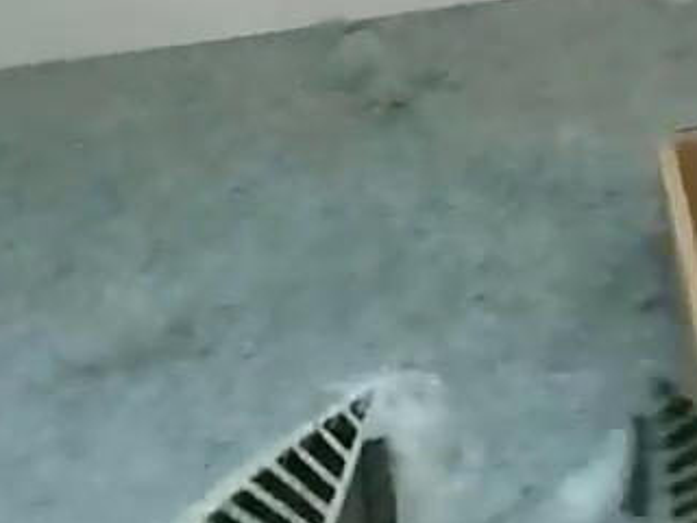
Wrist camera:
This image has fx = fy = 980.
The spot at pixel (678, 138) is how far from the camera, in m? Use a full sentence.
Relative to the camera, the spot at pixel (678, 138) sits at a depth of 0.319m.
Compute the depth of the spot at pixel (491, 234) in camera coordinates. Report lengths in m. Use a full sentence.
By my estimate, the spot at pixel (491, 234) is 0.354m from the camera.
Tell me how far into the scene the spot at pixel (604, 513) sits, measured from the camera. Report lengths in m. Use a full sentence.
The camera sees the spot at pixel (604, 513) at a depth of 0.263m.
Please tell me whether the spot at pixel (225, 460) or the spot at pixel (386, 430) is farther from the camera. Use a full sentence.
In this photo, of the spot at pixel (225, 460) and the spot at pixel (386, 430), the more distant one is the spot at pixel (225, 460).
